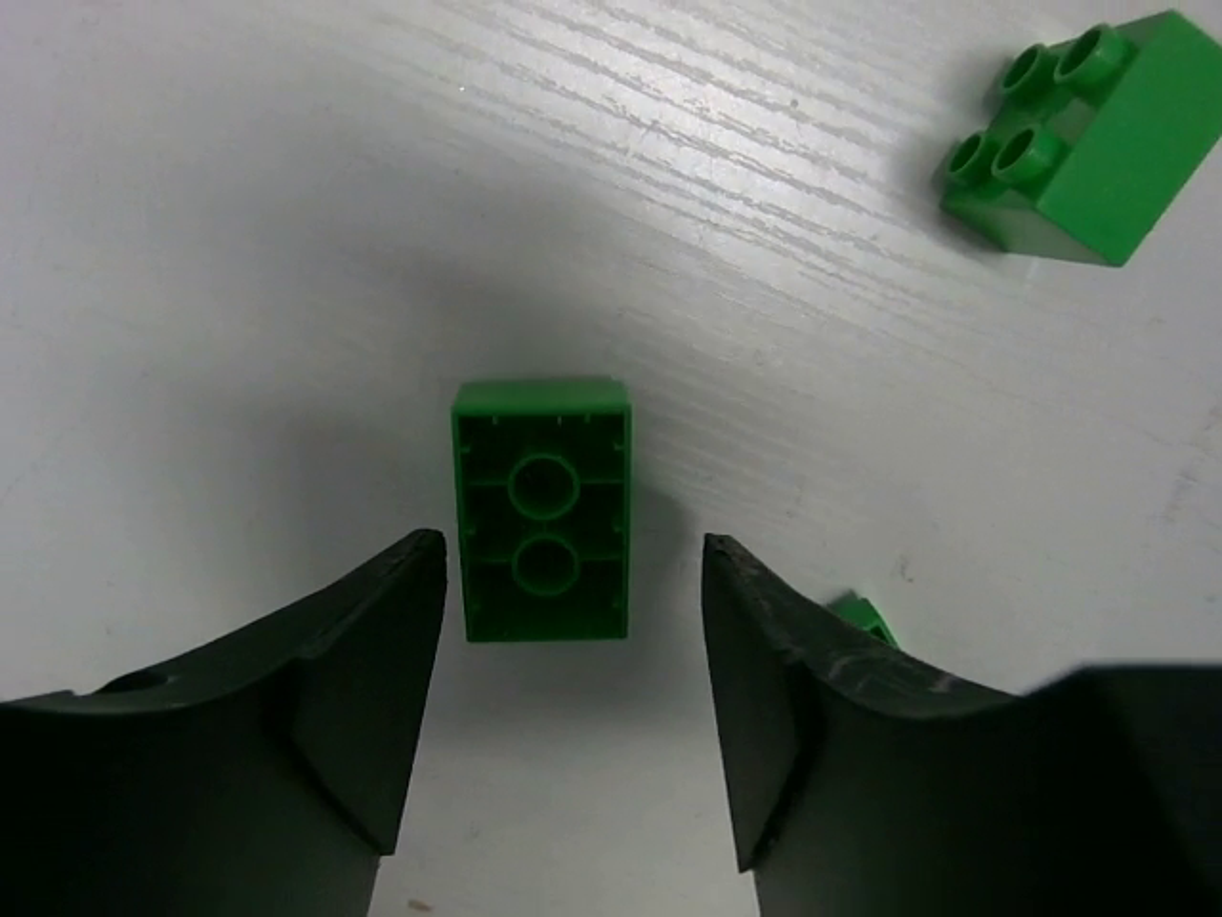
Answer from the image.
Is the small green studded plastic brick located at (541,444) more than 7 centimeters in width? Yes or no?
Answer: no
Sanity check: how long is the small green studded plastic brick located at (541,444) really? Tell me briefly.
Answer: About 5.0 centimeters, I think.
